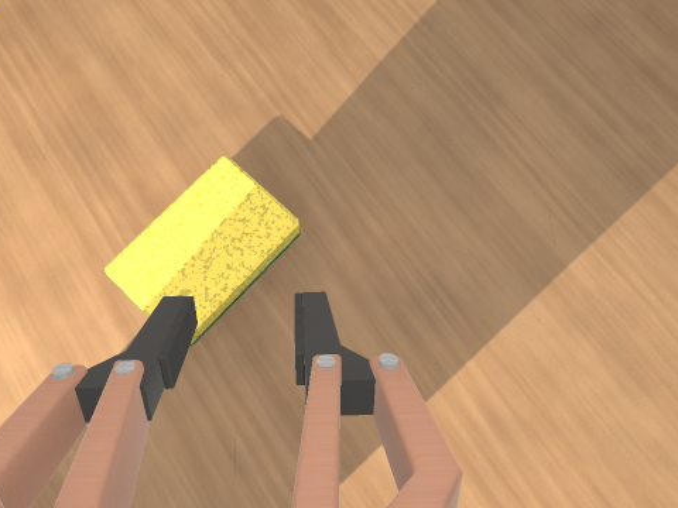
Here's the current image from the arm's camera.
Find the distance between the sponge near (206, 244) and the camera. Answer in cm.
The depth is 21.1 centimeters.
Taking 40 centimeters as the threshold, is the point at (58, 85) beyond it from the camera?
no
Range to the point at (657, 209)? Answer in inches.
Somewhere near 10.3 inches.
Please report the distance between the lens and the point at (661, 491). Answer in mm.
Its depth is about 227 millimeters.
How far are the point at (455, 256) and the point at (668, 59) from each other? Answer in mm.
~193 millimeters
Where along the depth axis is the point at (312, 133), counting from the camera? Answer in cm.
Looks like 25.7 centimeters.
